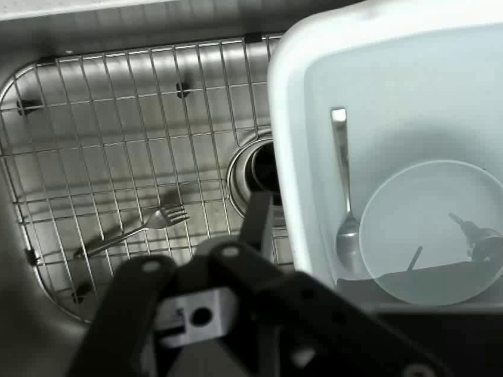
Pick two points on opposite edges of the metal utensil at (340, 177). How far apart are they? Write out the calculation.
True span: about 19.4 cm
Edges: (332, 109), (352, 272)
Span in the image = sqrt((352 - 332)^2 + (272 - 109)^2) = 164 px
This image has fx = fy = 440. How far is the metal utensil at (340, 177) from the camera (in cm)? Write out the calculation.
Depth = focal length * true span / span in the image = 440 * 19.4 / 164 = 52.0 cm
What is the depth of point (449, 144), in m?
0.494
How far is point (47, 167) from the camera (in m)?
0.546
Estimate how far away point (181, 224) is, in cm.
57.4
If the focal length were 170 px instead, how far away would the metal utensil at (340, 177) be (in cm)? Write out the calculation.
Depth = focal length * true span / span in the image = 170 * 19.4 / 164 = 20.1 cm
